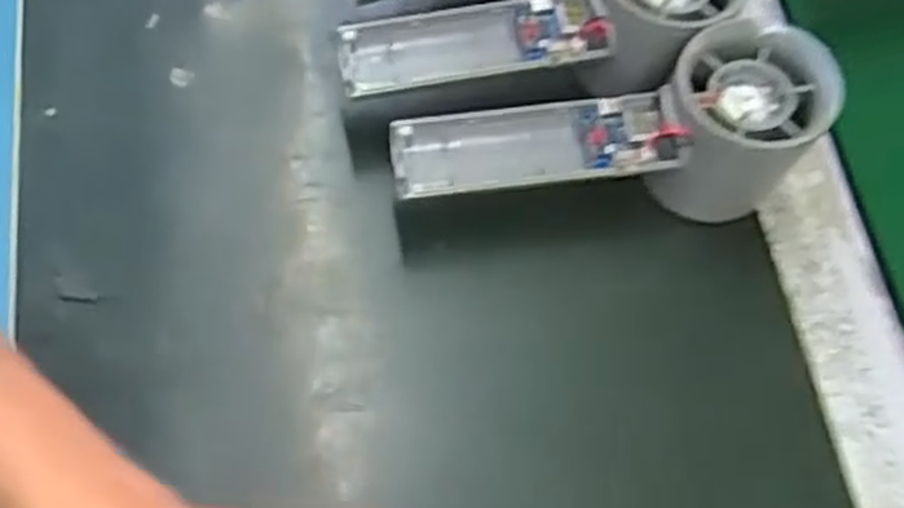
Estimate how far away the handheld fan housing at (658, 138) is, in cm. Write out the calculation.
Endpoints: (397, 198), (838, 64)
Physical size ≈ 18.0 cm
Size in pixels = √((838 - 397)² + (198 - 64)²) = 461 px
Focal length ≈ 890 px
Depth = focal length · physical size / size in pixels = 890 · 18.0 / 461 = 34.8 cm
